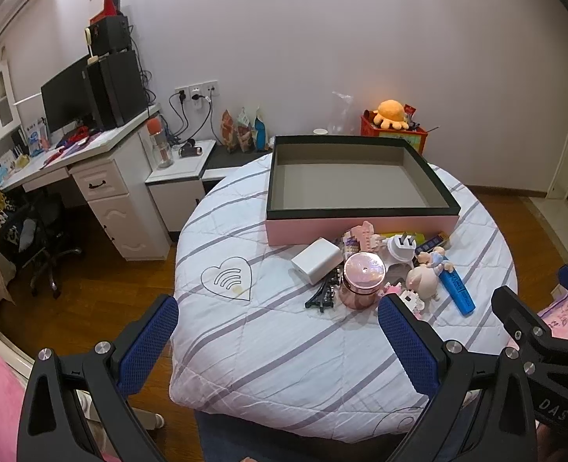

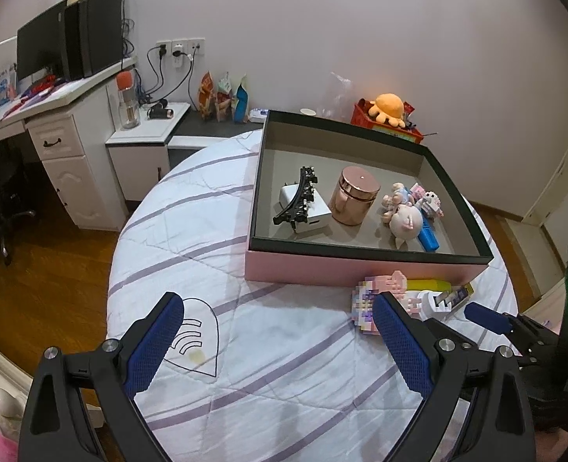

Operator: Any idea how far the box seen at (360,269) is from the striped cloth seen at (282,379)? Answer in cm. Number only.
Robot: 11.2
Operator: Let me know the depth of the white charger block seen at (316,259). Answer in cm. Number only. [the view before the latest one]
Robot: 27.6
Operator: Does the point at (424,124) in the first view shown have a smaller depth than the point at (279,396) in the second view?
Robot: No.
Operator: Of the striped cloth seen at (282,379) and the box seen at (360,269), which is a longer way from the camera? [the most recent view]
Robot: box
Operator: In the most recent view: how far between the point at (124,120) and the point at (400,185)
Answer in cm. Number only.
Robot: 109.0
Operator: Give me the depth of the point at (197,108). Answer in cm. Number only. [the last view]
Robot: 107.0
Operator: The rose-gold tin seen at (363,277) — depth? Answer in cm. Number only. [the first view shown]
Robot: 23.1
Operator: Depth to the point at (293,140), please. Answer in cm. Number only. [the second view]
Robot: 34.9
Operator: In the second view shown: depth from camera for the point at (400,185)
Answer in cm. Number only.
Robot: 27.6
